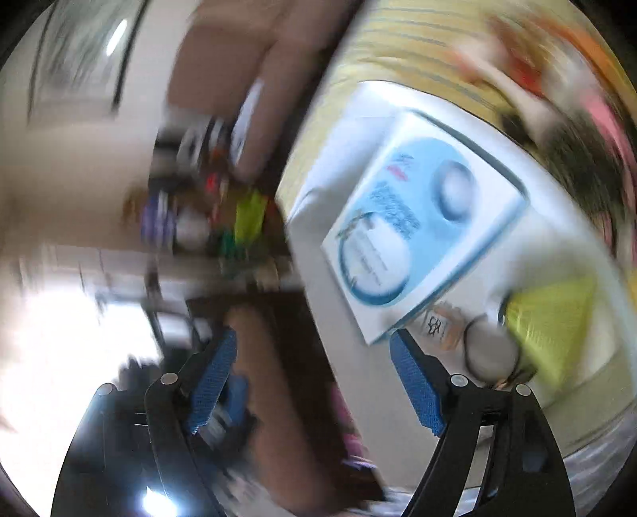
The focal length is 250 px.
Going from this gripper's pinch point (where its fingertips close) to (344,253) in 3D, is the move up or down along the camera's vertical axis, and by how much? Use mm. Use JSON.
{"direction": "up", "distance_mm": 48}

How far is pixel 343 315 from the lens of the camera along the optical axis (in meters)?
0.25

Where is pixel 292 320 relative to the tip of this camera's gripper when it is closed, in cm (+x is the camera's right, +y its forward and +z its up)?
(-7.5, 74.5, -16.9)

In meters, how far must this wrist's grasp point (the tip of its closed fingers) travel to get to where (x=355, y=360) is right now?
0.11

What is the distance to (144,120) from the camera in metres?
1.13

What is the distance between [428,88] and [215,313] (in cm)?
81.3

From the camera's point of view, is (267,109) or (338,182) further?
(267,109)

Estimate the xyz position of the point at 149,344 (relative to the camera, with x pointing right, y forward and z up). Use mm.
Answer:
(-896, 1076, -446)

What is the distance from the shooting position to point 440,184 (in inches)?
6.41

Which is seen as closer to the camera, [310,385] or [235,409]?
[235,409]

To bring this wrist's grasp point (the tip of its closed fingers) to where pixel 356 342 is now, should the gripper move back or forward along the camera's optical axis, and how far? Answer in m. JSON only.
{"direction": "forward", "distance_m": 0.100}

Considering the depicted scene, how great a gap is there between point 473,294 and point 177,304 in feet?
3.50

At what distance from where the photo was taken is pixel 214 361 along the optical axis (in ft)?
0.28

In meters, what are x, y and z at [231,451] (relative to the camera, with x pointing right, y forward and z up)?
(-0.086, 0.195, -0.200)

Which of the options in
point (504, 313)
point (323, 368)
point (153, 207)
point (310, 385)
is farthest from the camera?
point (153, 207)

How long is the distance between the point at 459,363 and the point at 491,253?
92 mm

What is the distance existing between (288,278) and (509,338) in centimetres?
102.9

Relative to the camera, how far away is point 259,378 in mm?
659

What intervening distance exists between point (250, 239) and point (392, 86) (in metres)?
1.22

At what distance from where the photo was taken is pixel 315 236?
301mm

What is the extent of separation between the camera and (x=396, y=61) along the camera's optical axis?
0.735ft

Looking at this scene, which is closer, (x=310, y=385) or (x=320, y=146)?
(x=320, y=146)

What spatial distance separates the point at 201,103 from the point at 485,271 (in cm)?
155.2

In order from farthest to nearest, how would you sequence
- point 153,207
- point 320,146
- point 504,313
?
point 153,207, point 320,146, point 504,313

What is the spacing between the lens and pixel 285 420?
59.7 centimetres

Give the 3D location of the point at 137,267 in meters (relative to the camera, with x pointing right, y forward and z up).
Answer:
(-0.866, 0.989, -0.020)

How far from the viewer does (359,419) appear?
17.5cm
